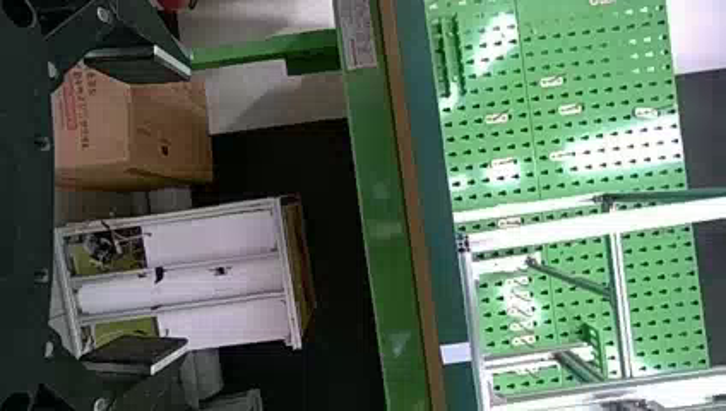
In this picture, how far from the camera is the cardboard box at pixel (161, 129), in feet? Just the number.
=> 2.8
What is the distance between the camera and the point at (639, 131), in feet? Just the number.
=> 4.1
Depth reading at the point at (672, 286), in feet? Just the number.
=> 4.1
What distance is the point at (440, 148) from the camera at, in feet? Just the number.
=> 1.2
